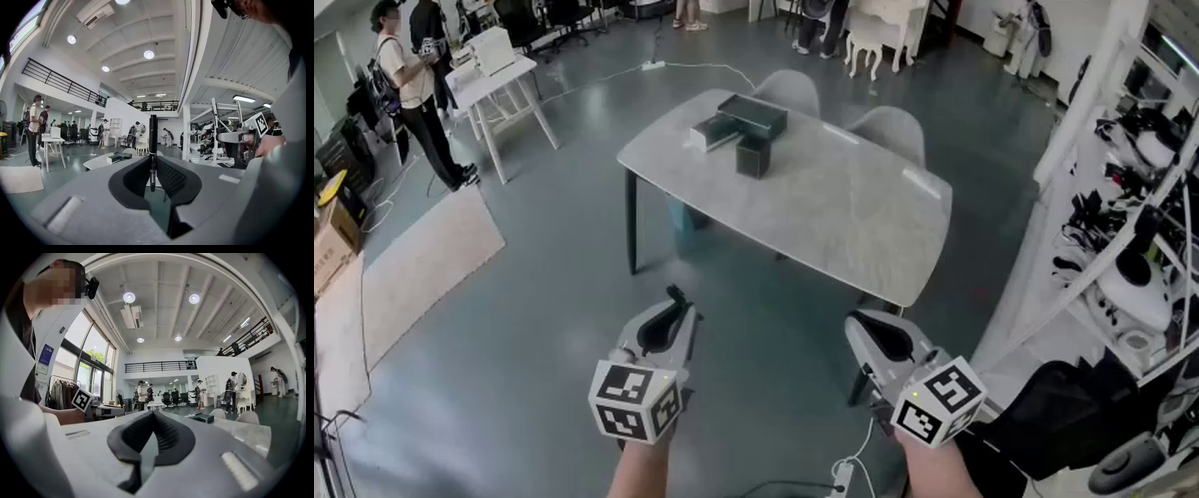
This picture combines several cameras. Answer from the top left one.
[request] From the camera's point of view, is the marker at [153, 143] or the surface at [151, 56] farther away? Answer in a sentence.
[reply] Checking the surface at [151, 56] against the marker at [153, 143], the farther from the camera turns out to be the surface at [151, 56].
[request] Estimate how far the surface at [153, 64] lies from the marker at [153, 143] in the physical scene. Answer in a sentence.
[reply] The segment joining the marker at [153, 143] and the surface at [153, 64] has a length of 642 centimeters.
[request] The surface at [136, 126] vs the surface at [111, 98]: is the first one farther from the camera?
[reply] no
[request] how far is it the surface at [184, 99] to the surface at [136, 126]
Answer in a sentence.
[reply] As the crow flies, the surface at [184, 99] to the surface at [136, 126] is 264 centimeters.
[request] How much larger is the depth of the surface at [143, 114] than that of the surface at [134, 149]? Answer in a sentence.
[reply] With the surface at [134, 149] set to zero depth, the surface at [143, 114] sits at 318 centimeters.
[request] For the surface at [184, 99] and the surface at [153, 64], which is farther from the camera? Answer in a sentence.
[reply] Of the surface at [184, 99] and the surface at [153, 64], the one farther from the camera is the surface at [153, 64].
